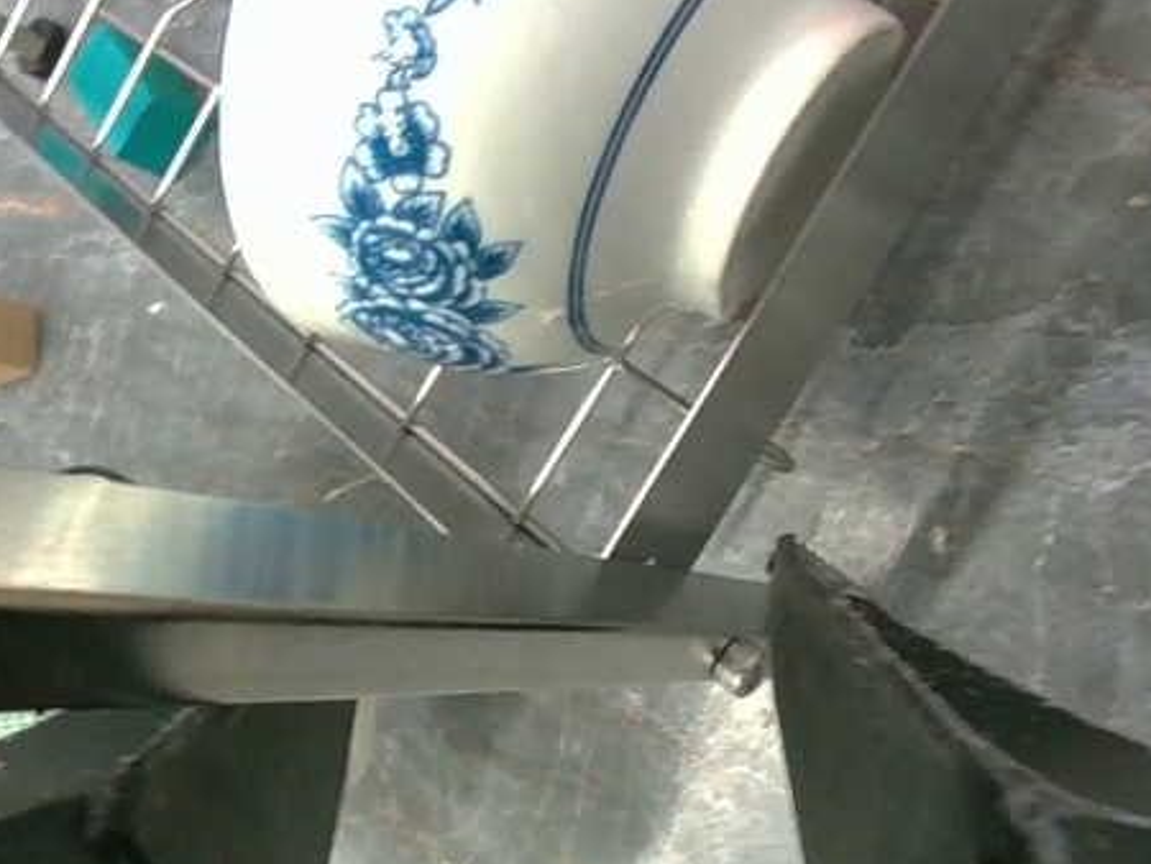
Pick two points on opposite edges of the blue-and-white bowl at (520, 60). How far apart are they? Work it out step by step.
True size ≈ 8.8 cm
Edges: (221, 100), (873, 100)
Size in pixels = 873 − 221 = 652 px
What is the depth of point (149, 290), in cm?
37.3
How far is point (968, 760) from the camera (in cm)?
7.8
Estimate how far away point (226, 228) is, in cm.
35.5
